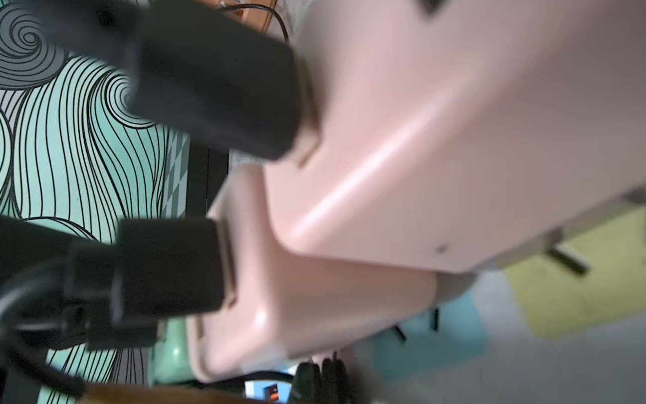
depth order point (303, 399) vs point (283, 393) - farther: Point (283, 393).
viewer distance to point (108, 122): 53.3 cm.
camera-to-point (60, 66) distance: 49.6 cm.
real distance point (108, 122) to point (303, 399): 59.0 cm.
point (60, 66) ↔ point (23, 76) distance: 4.8 cm.
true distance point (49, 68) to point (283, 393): 59.4 cm.
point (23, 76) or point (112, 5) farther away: Point (23, 76).
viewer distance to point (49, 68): 48.8 cm.
